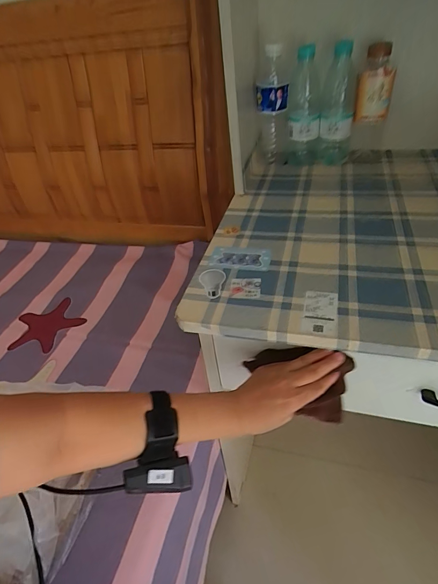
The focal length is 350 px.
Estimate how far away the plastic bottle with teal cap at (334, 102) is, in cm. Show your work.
Edge pixels: (341, 40), (333, 164)
Physical size ≈ 24.9 cm
Size in the image = √((341 − 333)² + (164 − 40)²) = 124 px
Distance from the camera = focal length × physical size / size in the image = 350 × 24.9 / 124 = 70.3 cm
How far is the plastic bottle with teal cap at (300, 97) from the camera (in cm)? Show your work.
Edge pixels: (305, 44), (302, 166)
Physical size ≈ 24.4 cm
Size in the image = √((305 − 302)² + (166 − 44)²) = 122 px
Distance from the camera = focal length × physical size / size in the image = 350 × 24.4 / 122 = 70.0 cm
